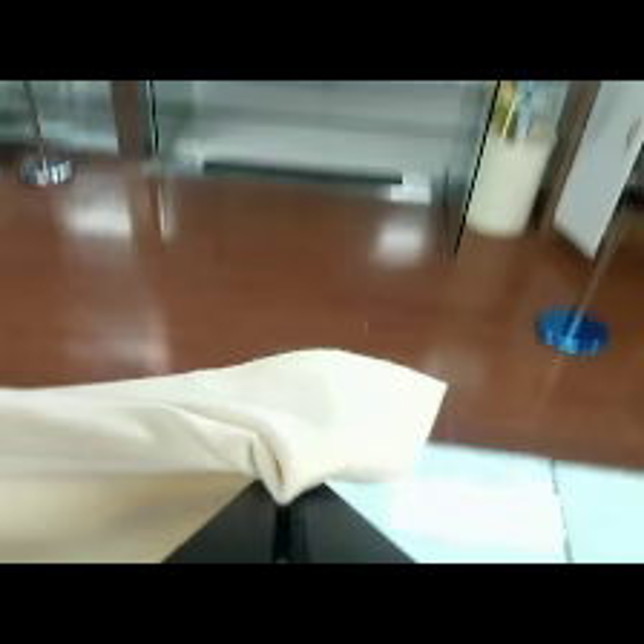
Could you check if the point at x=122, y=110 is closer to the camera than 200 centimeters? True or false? true
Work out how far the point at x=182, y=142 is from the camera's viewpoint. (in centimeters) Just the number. 143.9
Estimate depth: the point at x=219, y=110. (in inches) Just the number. 54.8
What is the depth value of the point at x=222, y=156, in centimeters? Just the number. 145.1
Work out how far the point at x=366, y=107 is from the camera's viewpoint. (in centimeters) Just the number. 135.1
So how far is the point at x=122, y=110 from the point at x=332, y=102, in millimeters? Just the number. 438
